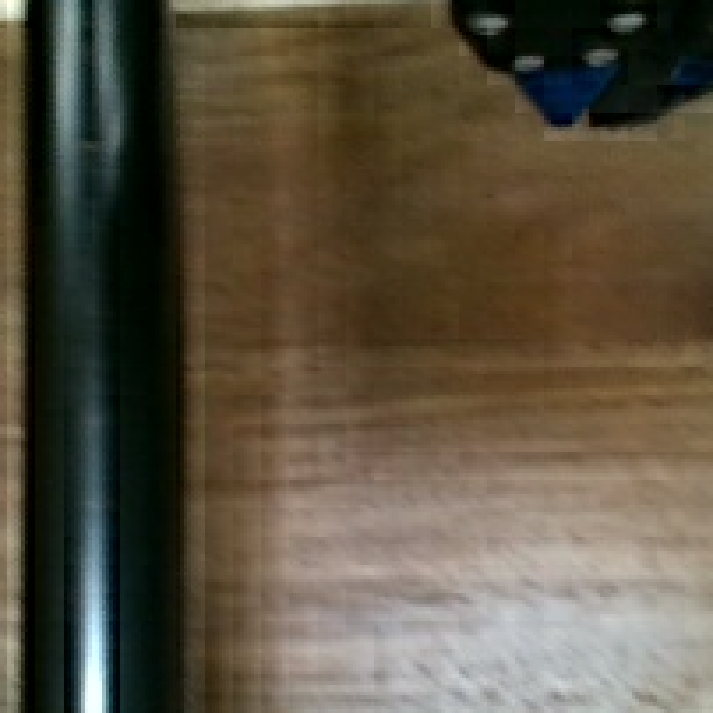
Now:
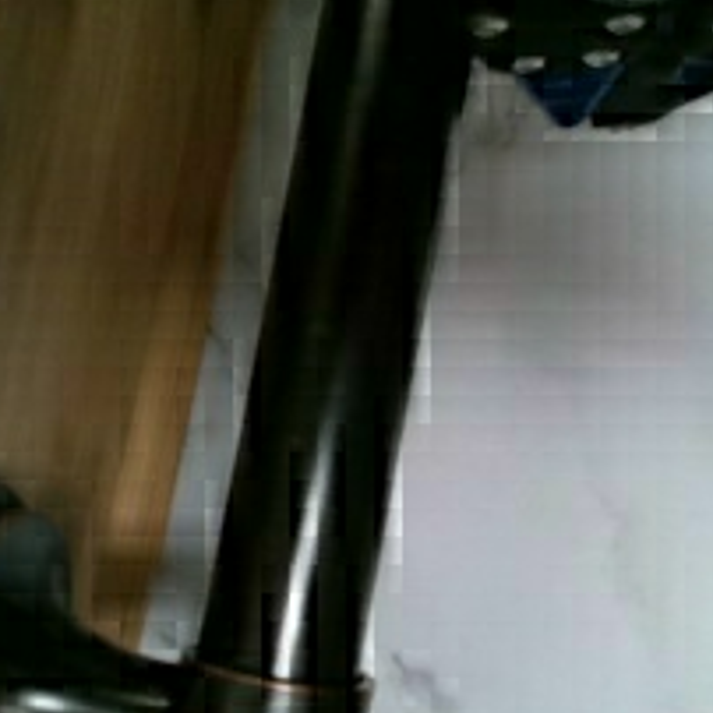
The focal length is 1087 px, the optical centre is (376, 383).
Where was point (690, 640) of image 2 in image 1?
out of view
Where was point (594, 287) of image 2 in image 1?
out of view
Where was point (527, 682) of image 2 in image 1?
out of view
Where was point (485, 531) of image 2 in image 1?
out of view
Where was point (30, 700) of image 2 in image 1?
out of view
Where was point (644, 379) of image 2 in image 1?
out of view
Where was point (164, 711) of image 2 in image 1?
out of view
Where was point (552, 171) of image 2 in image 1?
out of view
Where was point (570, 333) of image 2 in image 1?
out of view
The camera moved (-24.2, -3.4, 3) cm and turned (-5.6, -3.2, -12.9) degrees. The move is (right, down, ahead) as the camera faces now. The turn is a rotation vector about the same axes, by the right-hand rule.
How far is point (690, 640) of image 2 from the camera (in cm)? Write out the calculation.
In image 1: out of view, so can't triangulate
Depth by eye ≈ 20.8 cm
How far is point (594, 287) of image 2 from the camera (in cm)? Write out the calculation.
In image 1: out of view, so can't triangulate
Depth by eye ≈ 21.7 cm
